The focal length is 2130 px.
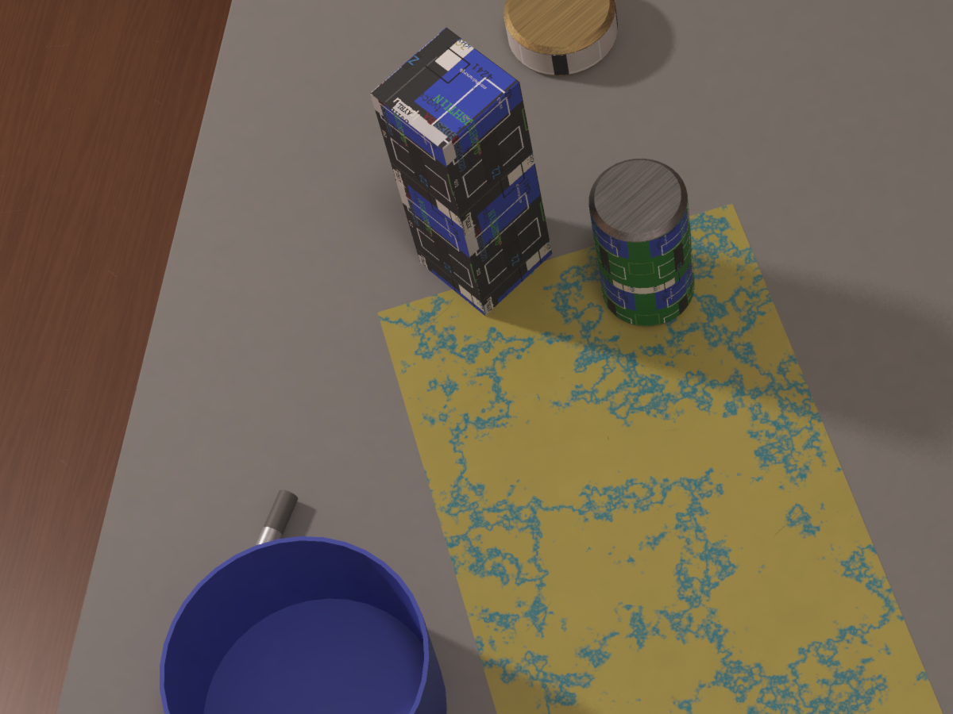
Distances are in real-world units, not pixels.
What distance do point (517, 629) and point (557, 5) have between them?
1.614 feet

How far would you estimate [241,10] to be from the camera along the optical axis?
1694 millimetres

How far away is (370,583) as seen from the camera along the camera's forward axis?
1389 mm

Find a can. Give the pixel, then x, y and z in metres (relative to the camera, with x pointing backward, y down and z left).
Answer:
(642,241), at (-1.403, -0.076, -0.110)

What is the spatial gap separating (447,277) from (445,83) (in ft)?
0.66

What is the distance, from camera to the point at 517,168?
143.0cm

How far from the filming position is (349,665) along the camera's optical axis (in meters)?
1.41

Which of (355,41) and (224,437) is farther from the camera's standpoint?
(355,41)

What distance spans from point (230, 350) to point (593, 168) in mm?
299

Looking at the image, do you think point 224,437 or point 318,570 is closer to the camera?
point 318,570

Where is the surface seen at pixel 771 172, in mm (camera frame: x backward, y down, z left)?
(-1556, -135, -216)

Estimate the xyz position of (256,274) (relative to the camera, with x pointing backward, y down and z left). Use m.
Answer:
(-1.571, -0.061, 0.162)

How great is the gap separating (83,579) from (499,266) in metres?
1.12

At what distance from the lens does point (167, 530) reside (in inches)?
58.23

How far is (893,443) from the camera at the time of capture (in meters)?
1.44

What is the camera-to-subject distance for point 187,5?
2.86 metres

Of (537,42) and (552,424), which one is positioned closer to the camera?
(552,424)

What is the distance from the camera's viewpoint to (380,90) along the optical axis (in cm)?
137.2
